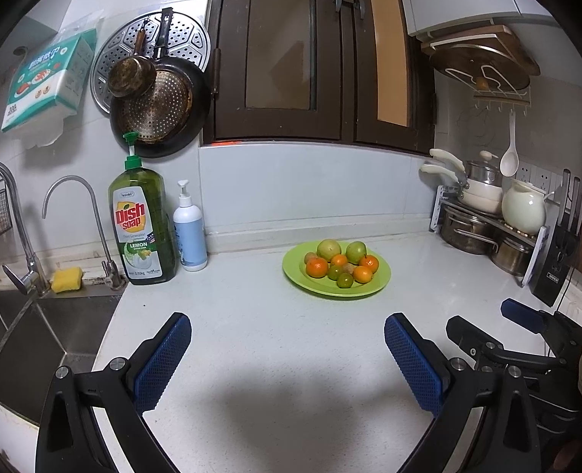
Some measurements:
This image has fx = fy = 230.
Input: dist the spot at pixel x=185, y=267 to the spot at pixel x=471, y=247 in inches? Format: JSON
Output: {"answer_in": 30.9}
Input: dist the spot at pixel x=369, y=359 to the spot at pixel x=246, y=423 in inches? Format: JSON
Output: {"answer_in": 6.9}
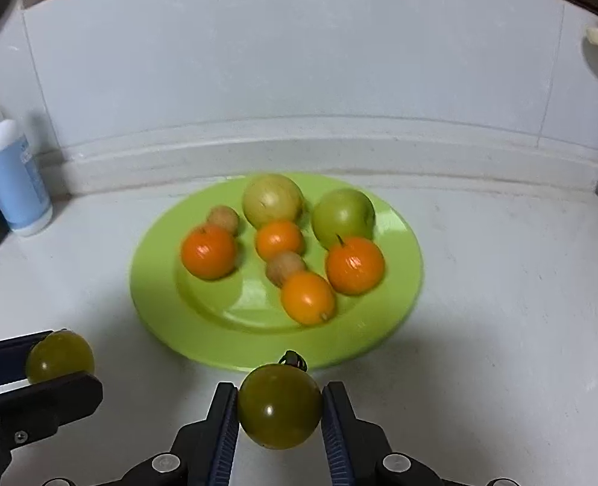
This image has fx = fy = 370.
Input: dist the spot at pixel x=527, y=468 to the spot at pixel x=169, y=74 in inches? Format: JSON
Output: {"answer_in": 17.5}
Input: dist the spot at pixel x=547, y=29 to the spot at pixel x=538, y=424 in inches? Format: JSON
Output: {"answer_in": 15.7}
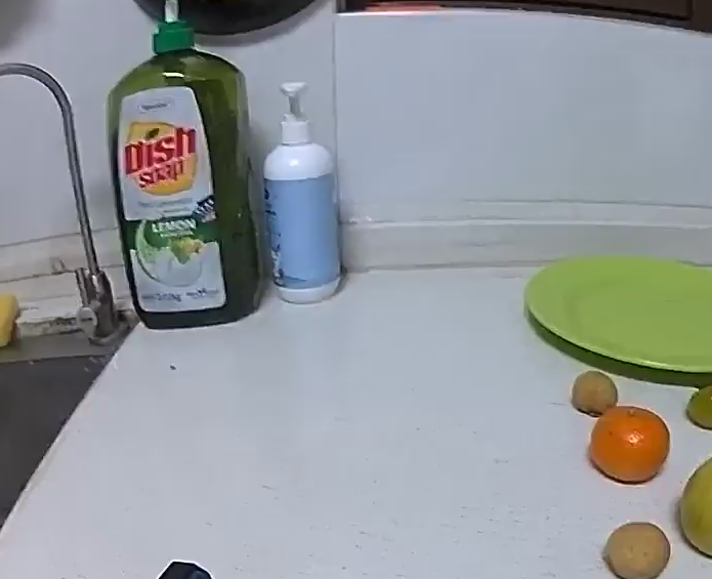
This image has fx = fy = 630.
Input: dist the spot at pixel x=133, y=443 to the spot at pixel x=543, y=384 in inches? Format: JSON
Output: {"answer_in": 10.5}
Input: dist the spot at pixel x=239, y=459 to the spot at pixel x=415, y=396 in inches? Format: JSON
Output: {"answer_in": 4.7}
